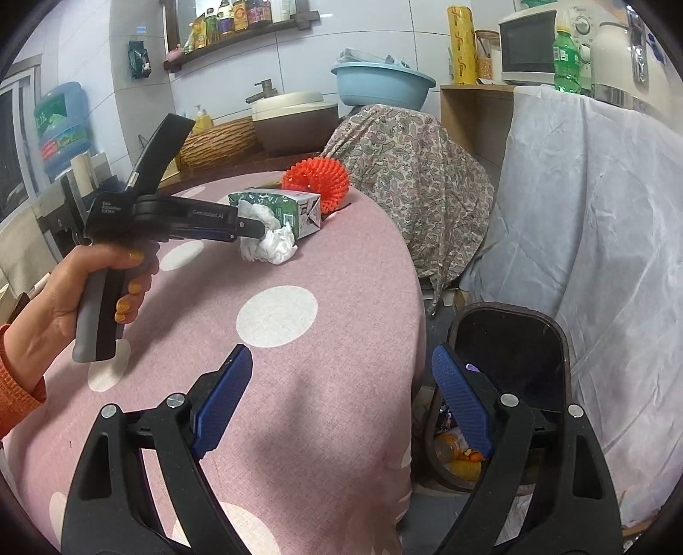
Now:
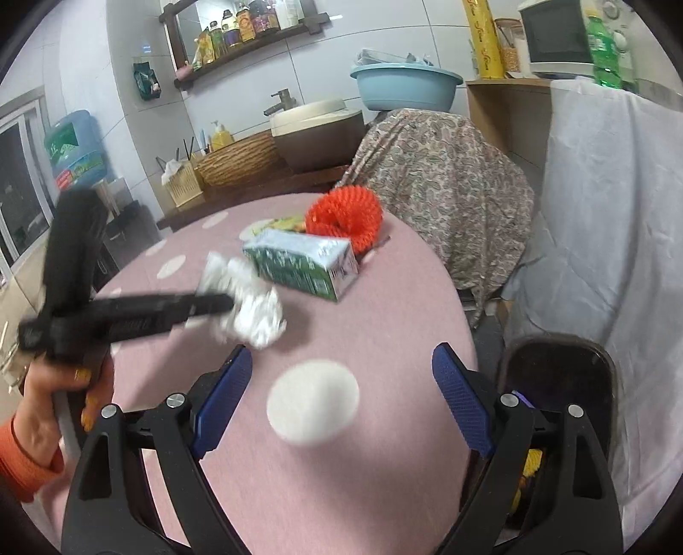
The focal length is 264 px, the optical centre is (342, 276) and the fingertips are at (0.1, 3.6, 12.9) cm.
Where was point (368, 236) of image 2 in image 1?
[333, 202]
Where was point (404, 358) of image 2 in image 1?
[357, 282]
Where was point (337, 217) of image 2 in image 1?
[309, 181]
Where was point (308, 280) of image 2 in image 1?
[280, 214]
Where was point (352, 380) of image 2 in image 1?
[312, 298]
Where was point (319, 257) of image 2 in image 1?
[293, 196]
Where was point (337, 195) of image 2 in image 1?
[312, 162]
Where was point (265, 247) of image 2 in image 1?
[249, 192]
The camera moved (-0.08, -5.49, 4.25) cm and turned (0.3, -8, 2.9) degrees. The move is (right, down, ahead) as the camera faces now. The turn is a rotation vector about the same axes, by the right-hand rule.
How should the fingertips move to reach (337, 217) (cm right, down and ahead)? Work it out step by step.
Match in image 1: (309, 181)
Lens distortion: too large to triangulate
Estimated depth ~ 27.3 cm
Right of the camera = (x - centre x) * depth / focal length = (337 - 342) * 27.3 / 264 = -0.5 cm
Down from the camera = (y - centre y) * depth / focal length = (217 - 276) * 27.3 / 264 = -6.1 cm
Offset = (right, down, depth) - fingertips = (-0.5, -6.1, 27.3) - (0.1, 3.6, 12.9) = (-0.6, -9.7, 14.4) cm
Between the fingers? no
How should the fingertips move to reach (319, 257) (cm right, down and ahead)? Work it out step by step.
Match in image 1: (293, 196)
Lens distortion: too large to triangulate
Estimated depth ~ 22.9 cm
Right of the camera = (x - centre x) * depth / focal length = (319 - 342) * 22.9 / 264 = -2.0 cm
Down from the camera = (y - centre y) * depth / focal length = (257 - 276) * 22.9 / 264 = -1.6 cm
Offset = (right, down, depth) - fingertips = (-2.0, -1.6, 22.9) - (0.1, 3.6, 12.9) = (-2.1, -5.2, 10.0) cm
Between the fingers? no
